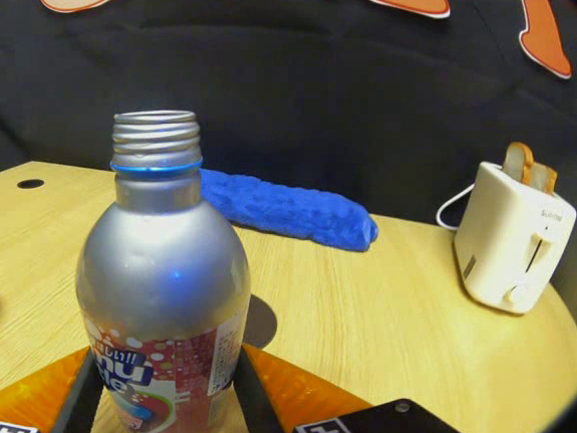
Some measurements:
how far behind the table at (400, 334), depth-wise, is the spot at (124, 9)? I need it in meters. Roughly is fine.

0.08 m

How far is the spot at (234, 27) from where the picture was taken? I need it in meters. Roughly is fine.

0.42 m

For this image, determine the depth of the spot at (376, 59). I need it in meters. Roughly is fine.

0.45 m

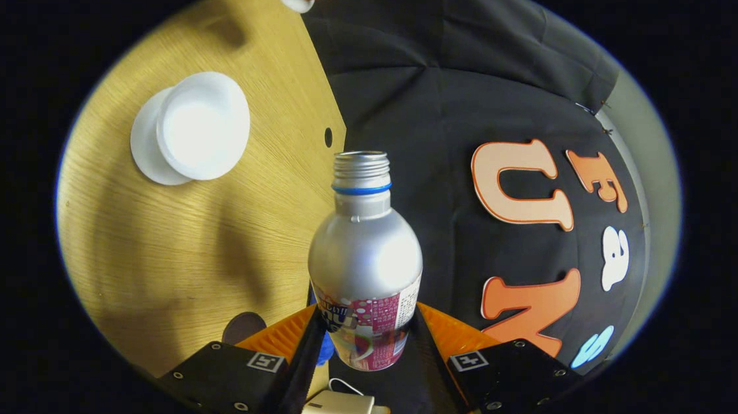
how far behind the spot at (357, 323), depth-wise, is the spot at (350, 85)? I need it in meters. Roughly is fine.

0.45 m

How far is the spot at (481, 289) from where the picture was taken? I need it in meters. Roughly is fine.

0.39 m

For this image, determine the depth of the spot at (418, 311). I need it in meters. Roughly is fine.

0.12 m

